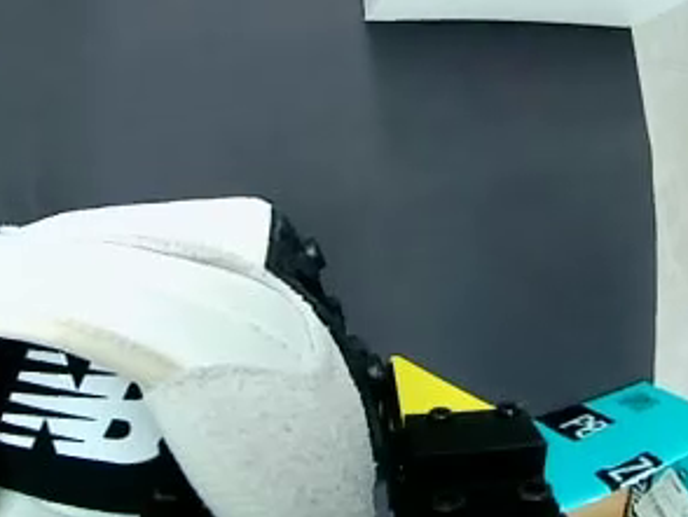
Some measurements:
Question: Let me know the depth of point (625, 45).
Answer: Close to 0.441 meters.

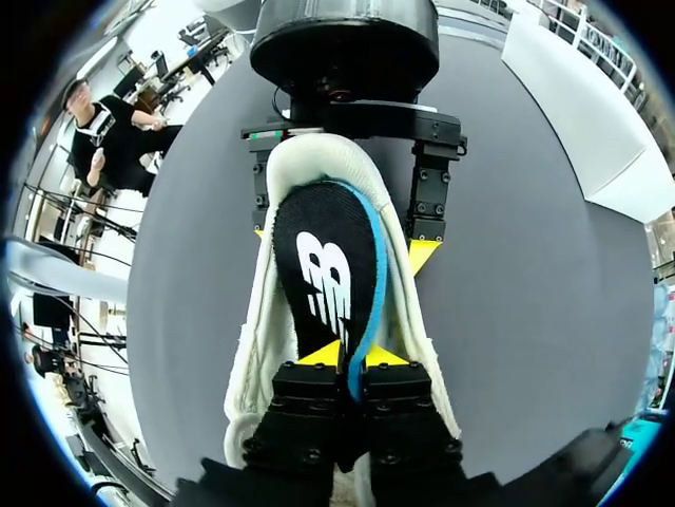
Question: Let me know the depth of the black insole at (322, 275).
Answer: Close to 0.100 meters.

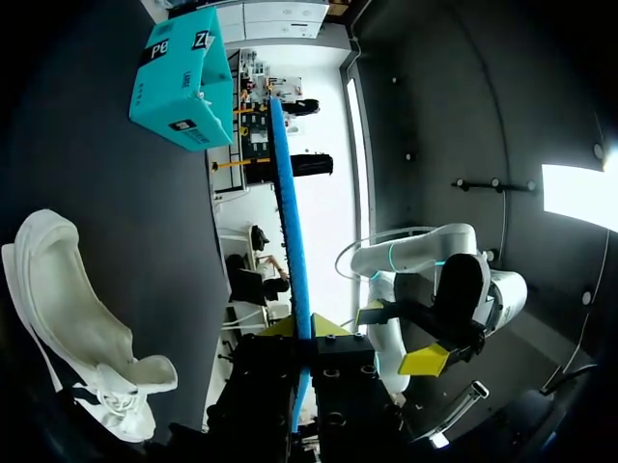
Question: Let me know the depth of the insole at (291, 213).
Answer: Close to 0.085 meters.

